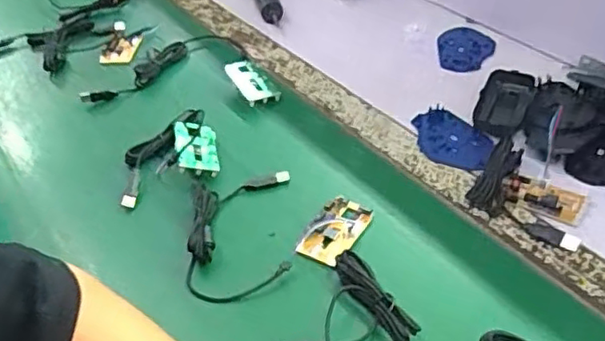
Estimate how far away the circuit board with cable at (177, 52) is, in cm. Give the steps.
Opposite edges: (79, 94), (279, 98)
True span ≈ 26.8 cm
Span in pixels = √((279 - 79)² + (98 - 94)²) = 200 px
Focal length ≈ 620 px
Depth = focal length · true span / span in pixels = 620 · 26.8 / 200 = 83.1 cm
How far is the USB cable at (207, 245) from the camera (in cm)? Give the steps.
Opposite edges: (239, 185), (239, 300)
True span ≈ 10.8 cm
Span in pixels = 300 - 185 = 115 px
Depth = focal length · true span / span in pixels = 620 · 10.8 / 115 = 58.2 cm
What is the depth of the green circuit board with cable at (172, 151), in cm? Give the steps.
Opposite edges: (120, 201), (219, 162)
True span ≈ 11.8 cm
Span in pixels = √((219 - 120)² + (201 - 162)²) = 106 px
Depth = focal length · true span / span in pixels = 620 · 11.8 / 106 = 69.0 cm
